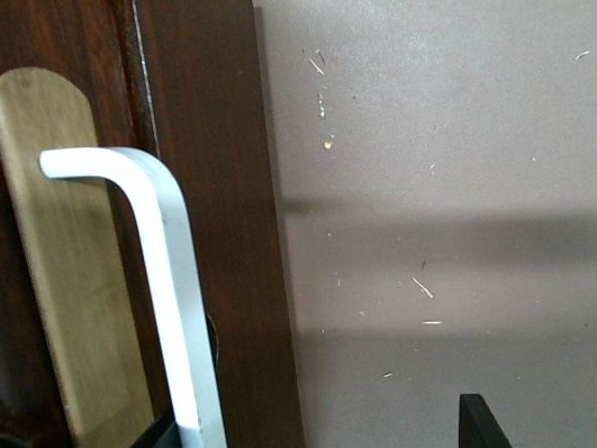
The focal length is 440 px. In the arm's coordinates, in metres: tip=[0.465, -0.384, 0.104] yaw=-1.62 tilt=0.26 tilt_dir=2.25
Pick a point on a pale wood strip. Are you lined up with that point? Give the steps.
Pale wood strip: pixel (62, 279)
Spot straight below the gripper: (377, 294)
Offset right in the image ≈ -0.059 m
Offset up in the image ≈ 0.064 m
Image right, in the arm's axes = (cos(yaw), sin(yaw)) = (cos(-1.62), sin(-1.62)) = (-0.049, -0.999)
Image up, in the arm's axes = (-sin(yaw), cos(yaw)) = (0.999, -0.049)
Move = offset right × image right + offset up × image up = -0.059 × (-0.049, -0.999) + 0.064 × (0.999, -0.049) = (0.067, 0.056) m
Goal = tip + move = (0.465, -0.384) + (0.067, 0.056) = (0.532, -0.328) m
Distance to move = √(0.067² + 0.056²) = 0.087 m
Lined up (within 0.02 m)? 0.087 ≥ 0.02, so no
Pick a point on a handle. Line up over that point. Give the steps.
Handle: pixel (174, 303)
Spot straight below the gripper: (377, 294)
Offset right in the image ≈ -0.029 m
Offset up in the image ≈ 0.058 m (measured parallel to the ground, though from here the point appears below the landing spot)
Image right, in the arm's axes = (cos(yaw), sin(yaw)) = (cos(-1.62), sin(-1.62)) = (-0.049, -0.999)
Image up, in the arm's axes = (-sin(yaw), cos(yaw)) = (0.999, -0.049)
Move = offset right × image right + offset up × image up = -0.029 × (-0.049, -0.999) + 0.058 × (0.999, -0.049) = (0.059, 0.026) m
Goal = tip + move = (0.465, -0.384) + (0.059, 0.026) = (0.524, -0.358) m
Distance to move = √(0.059² + 0.026²) = 0.064 m
Lined up before moving (within 0.02 m)? 0.064 ≥ 0.02, so no
